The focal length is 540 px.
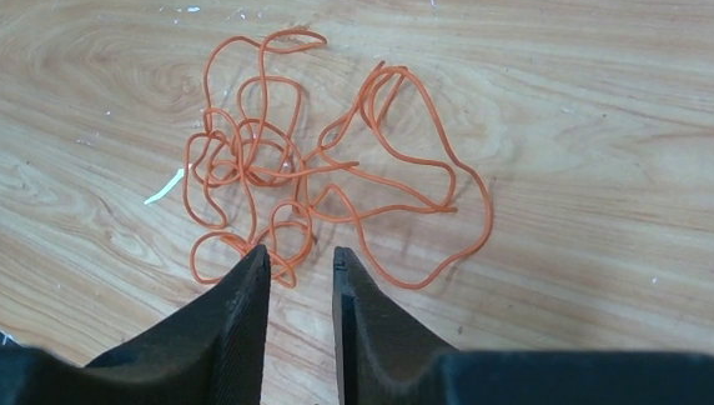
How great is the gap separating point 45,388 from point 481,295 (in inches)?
7.15

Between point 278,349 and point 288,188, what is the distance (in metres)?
0.072

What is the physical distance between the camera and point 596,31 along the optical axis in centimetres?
21.2

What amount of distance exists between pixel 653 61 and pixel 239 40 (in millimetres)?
194

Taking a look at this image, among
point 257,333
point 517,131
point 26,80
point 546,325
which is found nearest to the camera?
point 257,333

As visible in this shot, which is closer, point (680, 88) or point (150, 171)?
point (680, 88)

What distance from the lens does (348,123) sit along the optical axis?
243 mm

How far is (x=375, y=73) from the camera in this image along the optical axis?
244 millimetres

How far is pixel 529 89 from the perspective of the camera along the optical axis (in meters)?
0.216

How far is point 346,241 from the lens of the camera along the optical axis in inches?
9.00

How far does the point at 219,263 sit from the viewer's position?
0.821 ft

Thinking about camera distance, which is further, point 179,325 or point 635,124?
point 635,124

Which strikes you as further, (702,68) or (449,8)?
(449,8)

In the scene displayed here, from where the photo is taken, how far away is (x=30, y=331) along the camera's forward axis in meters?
0.285

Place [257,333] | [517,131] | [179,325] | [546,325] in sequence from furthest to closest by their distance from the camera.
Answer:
[517,131], [546,325], [257,333], [179,325]

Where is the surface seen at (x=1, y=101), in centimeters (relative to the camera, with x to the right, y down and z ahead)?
(-24.7, -7.0, 35.4)

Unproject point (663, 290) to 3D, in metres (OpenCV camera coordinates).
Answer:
(0.100, 0.029, 0.182)

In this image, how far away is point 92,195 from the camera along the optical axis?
0.967ft

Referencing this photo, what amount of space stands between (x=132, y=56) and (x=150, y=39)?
15mm

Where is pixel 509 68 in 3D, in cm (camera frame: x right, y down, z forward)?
(6.2, -5.5, 22.2)

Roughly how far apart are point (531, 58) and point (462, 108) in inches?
1.31

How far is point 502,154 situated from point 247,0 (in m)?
0.166

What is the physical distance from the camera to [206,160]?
27.0cm
